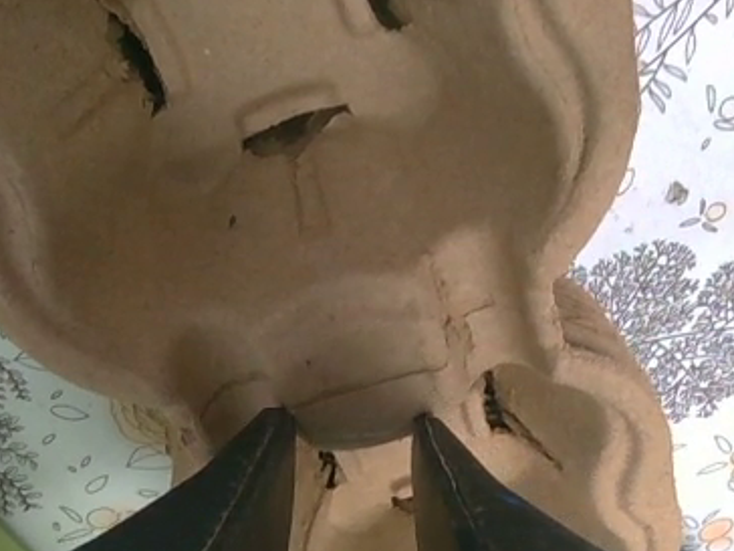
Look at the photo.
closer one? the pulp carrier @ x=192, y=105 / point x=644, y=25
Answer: pulp carrier @ x=192, y=105
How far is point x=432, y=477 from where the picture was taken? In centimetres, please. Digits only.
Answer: 11.1
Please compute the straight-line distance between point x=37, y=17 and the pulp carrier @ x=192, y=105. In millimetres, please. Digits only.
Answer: 32
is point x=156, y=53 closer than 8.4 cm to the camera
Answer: No.
